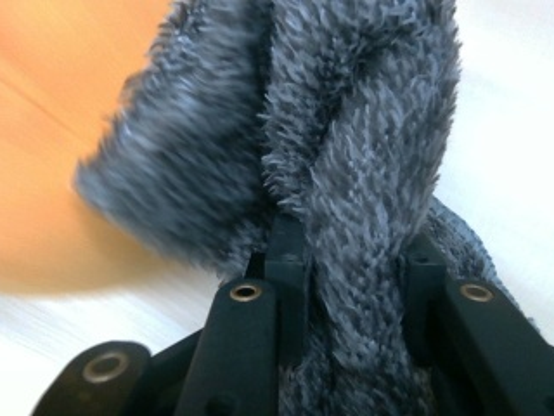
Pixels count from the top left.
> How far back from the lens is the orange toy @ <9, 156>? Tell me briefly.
Somewhere near 18.7 cm.
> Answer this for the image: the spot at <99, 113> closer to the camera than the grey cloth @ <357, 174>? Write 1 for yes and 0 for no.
0
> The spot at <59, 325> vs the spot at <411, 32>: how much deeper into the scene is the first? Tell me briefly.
Just about 9.3 cm.
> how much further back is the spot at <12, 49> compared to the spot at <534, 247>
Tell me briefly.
4.5 cm more distance.
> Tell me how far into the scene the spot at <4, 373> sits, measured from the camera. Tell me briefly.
The spot at <4, 373> sits about 16.1 cm away.
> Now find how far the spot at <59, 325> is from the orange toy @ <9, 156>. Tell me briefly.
Roughly 8.4 cm in a straight line.
